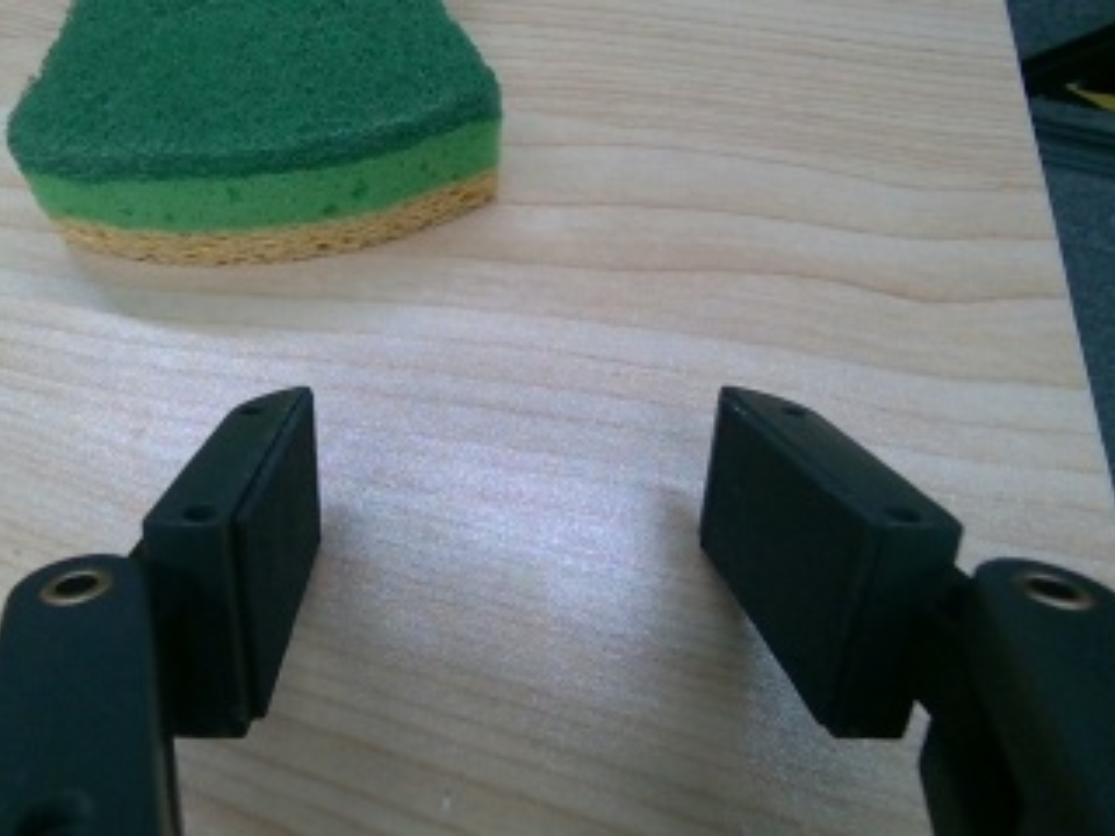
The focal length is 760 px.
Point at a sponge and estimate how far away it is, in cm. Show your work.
Pixel: (256, 120)
Edge pixels: (8, 132), (500, 132)
Size in pixels = 500 - 8 = 492 px
Real size: about 7.7 cm
Distance from the camera = focal length * real size / size in pixels = 760 * 7.7 / 492 = 11.9 cm
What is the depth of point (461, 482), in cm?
11.7
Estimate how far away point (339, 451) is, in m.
0.119
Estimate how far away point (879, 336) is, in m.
0.129
